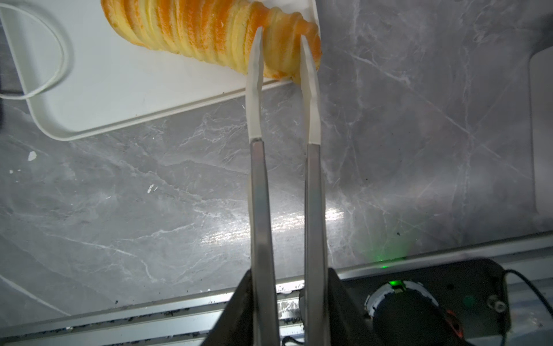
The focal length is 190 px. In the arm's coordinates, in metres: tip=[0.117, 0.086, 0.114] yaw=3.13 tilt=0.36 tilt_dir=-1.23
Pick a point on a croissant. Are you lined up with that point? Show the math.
Croissant: pixel (206, 30)
Where the gripper would land: (287, 278)
Gap right in the image ~ -0.076 m
Gap up in the image ~ 0.145 m
Image right, in the arm's axes = (cos(yaw), sin(yaw)) = (cos(3.13), sin(3.13)) = (-1.000, 0.012)
Image up, in the arm's axes = (-sin(yaw), cos(yaw)) = (-0.012, -1.000)
Move = gap right * image right + gap up * image up = -0.076 * (-1.000, 0.012) + 0.145 * (-0.012, -1.000) = (0.074, -0.146) m
New position = tip + move = (0.117, 0.086) + (0.074, -0.146) = (0.191, -0.060) m
Distance to move = sqrt(0.074**2 + (-0.146)**2) = 0.164 m
Lined up (within 0.02 m)? 0.164 >= 0.02, so no
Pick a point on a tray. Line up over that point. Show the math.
Tray: pixel (125, 84)
Where the gripper would land: (287, 278)
Gap right in the image ~ -0.184 m
Gap up in the image ~ 0.117 m
Image right, in the arm's axes = (cos(yaw), sin(yaw)) = (cos(3.13), sin(3.13)) = (-1.000, 0.012)
Image up, in the arm's axes = (-sin(yaw), cos(yaw)) = (-0.012, -1.000)
Move = gap right * image right + gap up * image up = -0.184 * (-1.000, 0.012) + 0.117 * (-0.012, -1.000) = (0.183, -0.119) m
New position = tip + move = (0.117, 0.086) + (0.183, -0.119) = (0.300, -0.033) m
Distance to move = sqrt(0.183**2 + (-0.119)**2) = 0.218 m
Lined up to begin with (within 0.02 m)? 0.218 >= 0.02, so no
